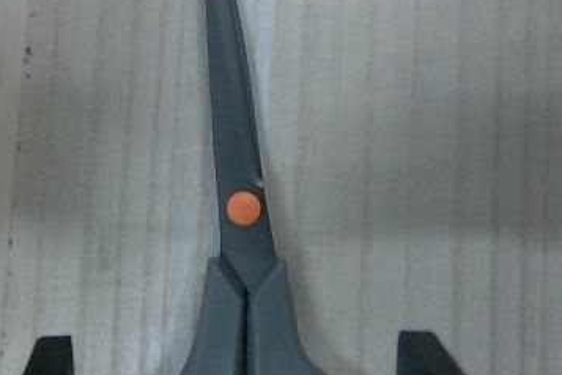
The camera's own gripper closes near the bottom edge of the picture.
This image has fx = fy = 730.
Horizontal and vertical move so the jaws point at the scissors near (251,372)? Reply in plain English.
Correction is 0.009 meters to the right and 0.021 meters down.
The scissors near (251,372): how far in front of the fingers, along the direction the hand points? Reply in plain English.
0.041 meters.
